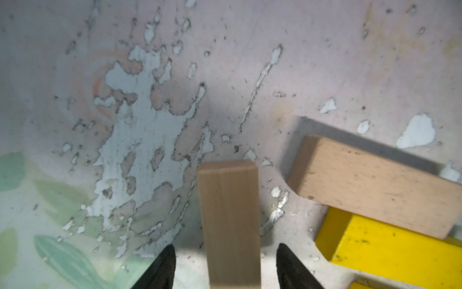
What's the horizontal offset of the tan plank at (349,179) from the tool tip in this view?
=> Laterally, the tan plank at (349,179) lies away from the gripper tips by 0.061 m to the right.
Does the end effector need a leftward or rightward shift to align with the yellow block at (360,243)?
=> Measured against the claw, the yellow block at (360,243) lies right.
